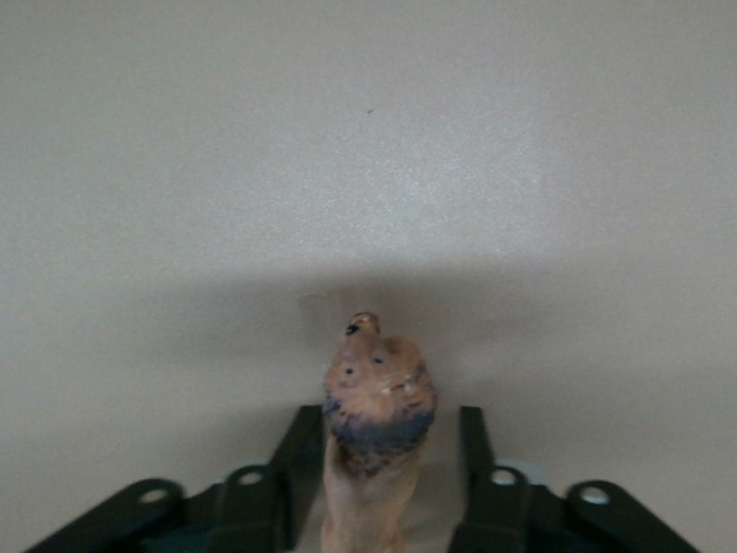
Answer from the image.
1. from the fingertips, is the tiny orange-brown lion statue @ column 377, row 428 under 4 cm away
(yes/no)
yes
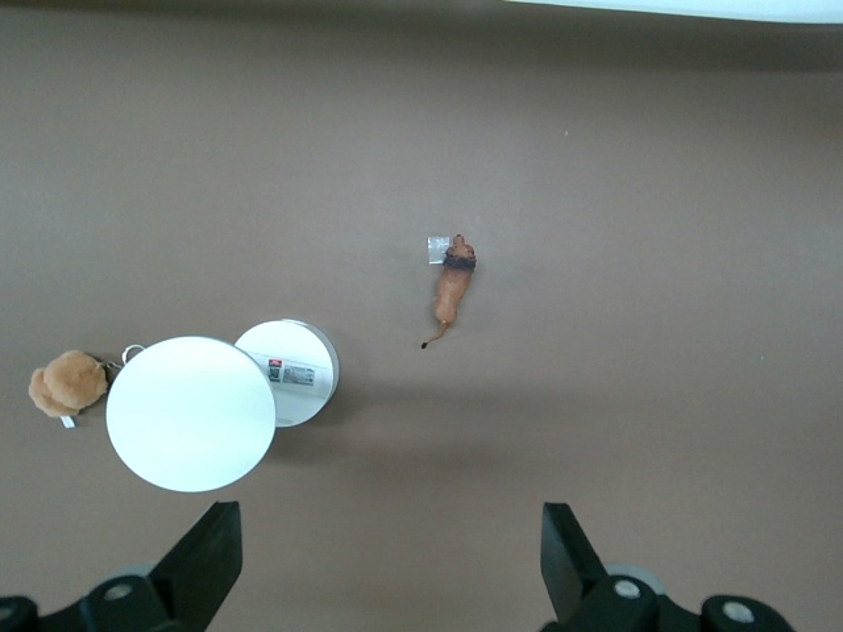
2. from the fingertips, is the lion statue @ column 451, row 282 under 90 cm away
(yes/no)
yes
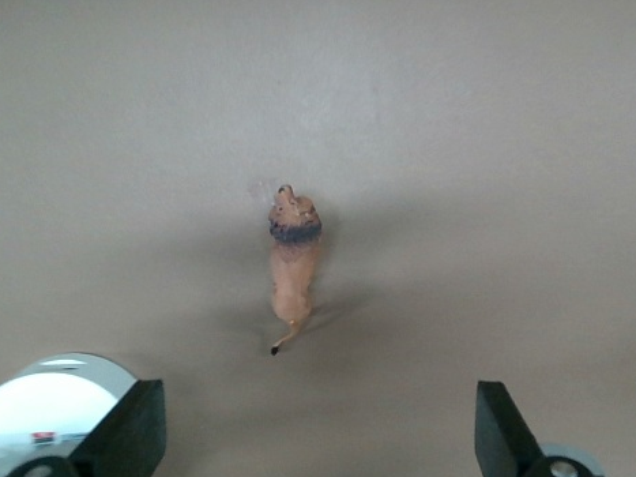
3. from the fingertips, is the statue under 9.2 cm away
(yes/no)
no
